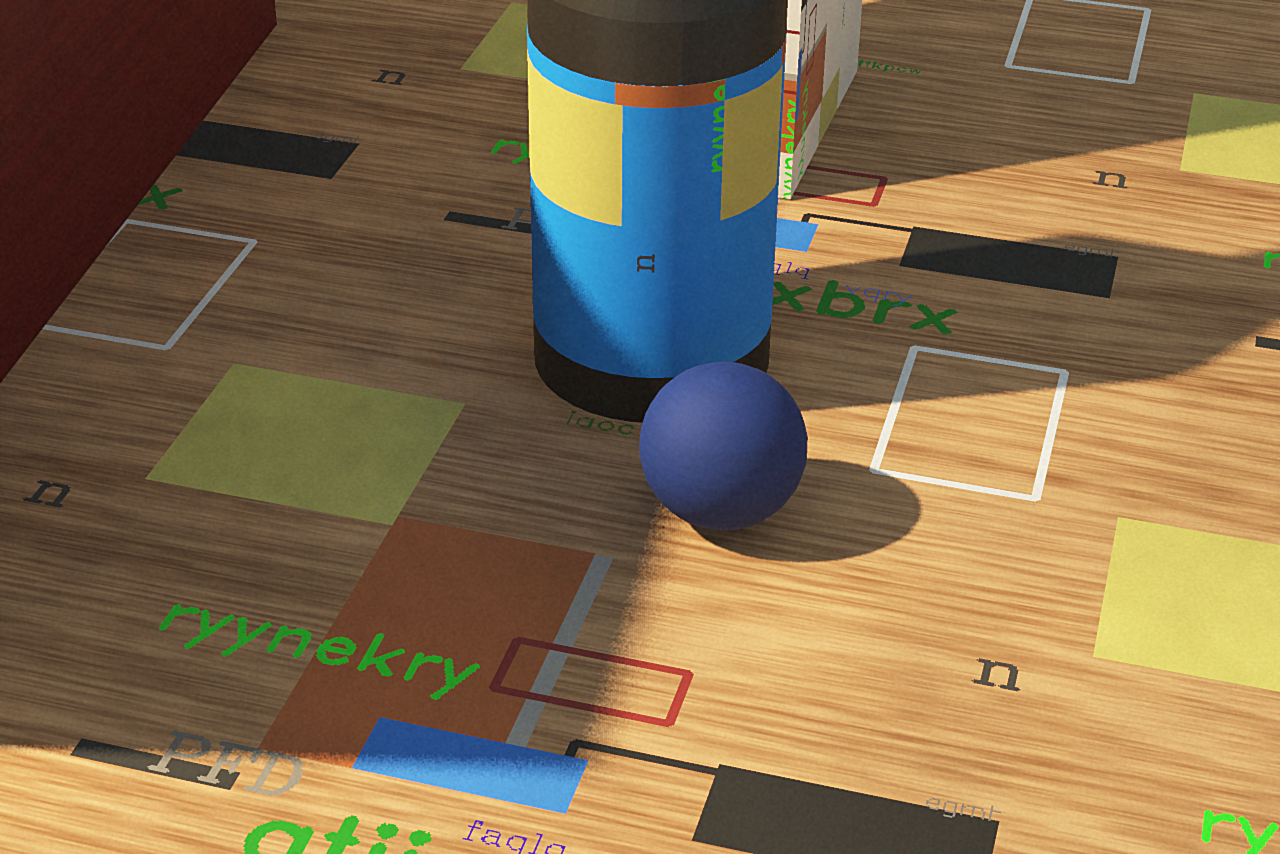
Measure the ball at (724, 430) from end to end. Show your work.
Physical span ≈ 4.2 cm
Endpoints: (718, 529), (729, 362)
Span in the image = sqrt((729 - 718)^2 + (529 - 362)^2) = 167 px
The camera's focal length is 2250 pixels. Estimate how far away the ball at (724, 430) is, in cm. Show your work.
Depth = focal length * physical span / span in the image = 2250 * 4.2 / 167 = 56.6 cm
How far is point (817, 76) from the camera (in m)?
0.722
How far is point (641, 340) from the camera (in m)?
0.602
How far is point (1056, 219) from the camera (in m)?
0.709
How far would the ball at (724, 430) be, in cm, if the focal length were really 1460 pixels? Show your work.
Depth = focal length * physical span / span in the image = 1460 * 4.2 / 167 = 36.7 cm
